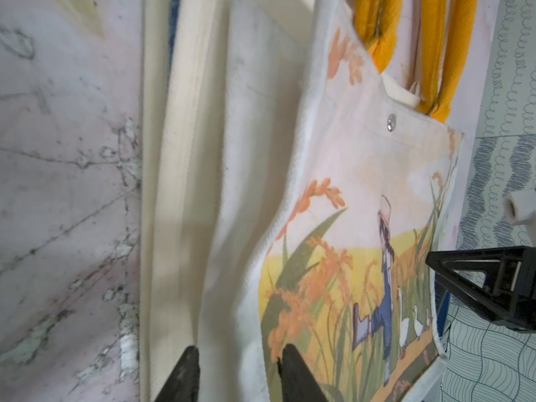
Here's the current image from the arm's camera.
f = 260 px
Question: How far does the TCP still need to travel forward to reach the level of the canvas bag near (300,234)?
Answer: About 5.3 cm

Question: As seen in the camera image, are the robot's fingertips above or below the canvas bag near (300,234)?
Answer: Below

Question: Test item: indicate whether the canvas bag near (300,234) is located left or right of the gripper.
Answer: Right

